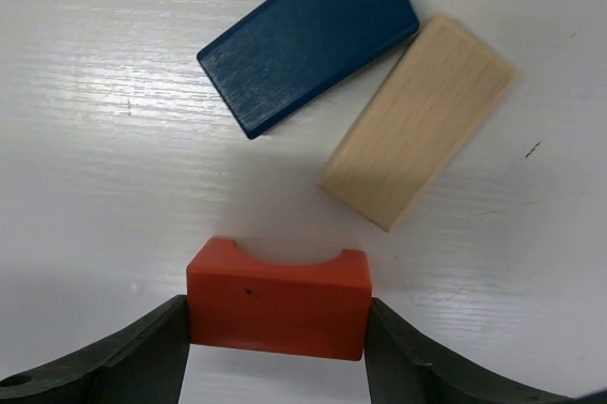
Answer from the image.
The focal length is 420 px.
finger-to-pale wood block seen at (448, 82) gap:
9.0 centimeters.
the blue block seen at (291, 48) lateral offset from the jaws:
Right: 0.5 centimeters.
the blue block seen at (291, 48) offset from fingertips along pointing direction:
4.2 centimeters.
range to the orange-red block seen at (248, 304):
13.5 centimeters.
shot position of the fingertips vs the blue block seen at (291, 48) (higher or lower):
Lower.
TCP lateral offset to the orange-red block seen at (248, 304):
Left: 0.8 centimeters.
